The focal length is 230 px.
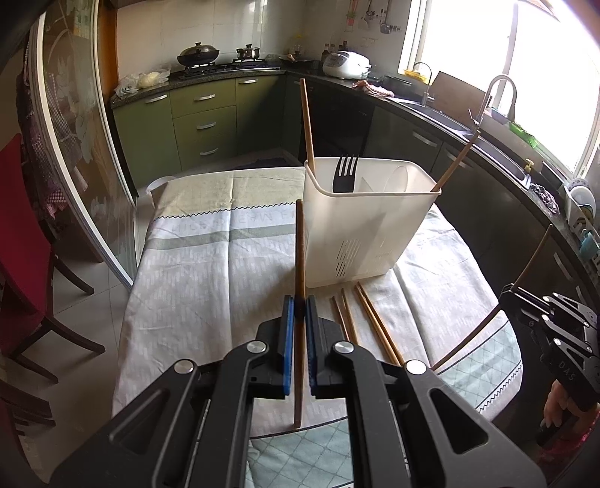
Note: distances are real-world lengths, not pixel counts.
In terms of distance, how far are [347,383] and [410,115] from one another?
1.08 meters

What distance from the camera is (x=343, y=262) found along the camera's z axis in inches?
10.53

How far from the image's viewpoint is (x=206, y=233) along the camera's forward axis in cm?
35.2

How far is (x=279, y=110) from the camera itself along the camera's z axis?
5.341 ft

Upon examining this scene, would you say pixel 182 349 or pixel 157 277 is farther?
pixel 157 277

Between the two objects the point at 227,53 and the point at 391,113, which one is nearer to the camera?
the point at 391,113

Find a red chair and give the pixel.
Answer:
(22,240)

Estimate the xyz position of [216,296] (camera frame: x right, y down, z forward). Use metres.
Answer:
(-0.106, 0.065, 0.282)

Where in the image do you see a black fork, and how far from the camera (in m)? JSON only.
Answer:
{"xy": [345, 174], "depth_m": 0.239}

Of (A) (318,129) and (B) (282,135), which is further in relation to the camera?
(B) (282,135)

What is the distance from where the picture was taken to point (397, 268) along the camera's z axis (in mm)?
339

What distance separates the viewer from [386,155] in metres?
1.03

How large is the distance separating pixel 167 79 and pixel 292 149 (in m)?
1.18

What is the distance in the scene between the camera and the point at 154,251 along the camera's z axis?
0.32m

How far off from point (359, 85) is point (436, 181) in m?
0.63

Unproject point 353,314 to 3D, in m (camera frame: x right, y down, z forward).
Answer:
(0.072, 0.088, 0.284)

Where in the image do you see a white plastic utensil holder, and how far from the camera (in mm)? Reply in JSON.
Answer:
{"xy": [359, 229], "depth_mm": 224}

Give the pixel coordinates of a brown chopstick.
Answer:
(299, 247)

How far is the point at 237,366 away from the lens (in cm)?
6.9

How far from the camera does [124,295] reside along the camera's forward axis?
950 mm

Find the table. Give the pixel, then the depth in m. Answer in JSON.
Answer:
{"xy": [210, 270], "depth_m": 0.308}

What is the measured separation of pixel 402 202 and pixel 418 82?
1555 millimetres
